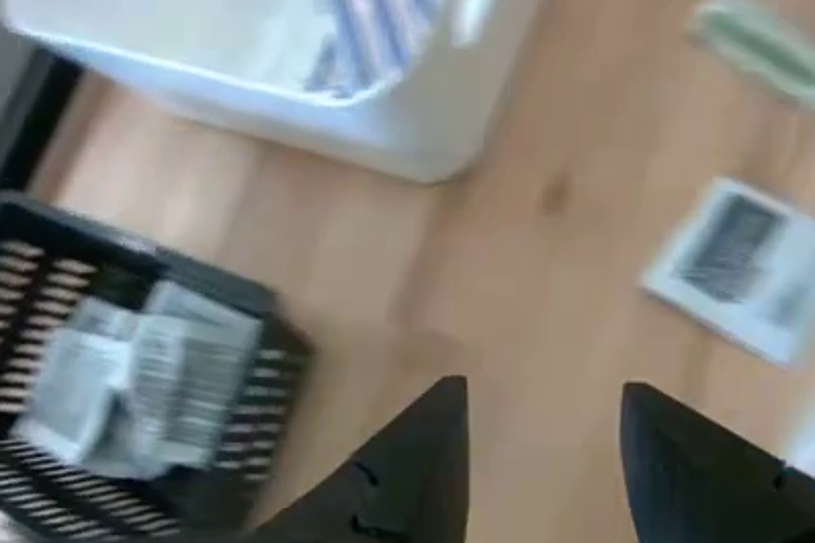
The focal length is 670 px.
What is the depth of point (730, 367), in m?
0.23
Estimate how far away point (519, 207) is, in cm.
26.3
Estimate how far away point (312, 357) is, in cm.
27.1
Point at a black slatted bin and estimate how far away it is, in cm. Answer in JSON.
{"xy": [76, 259], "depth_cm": 30.1}
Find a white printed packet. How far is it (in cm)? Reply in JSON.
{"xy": [754, 265], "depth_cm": 22.9}
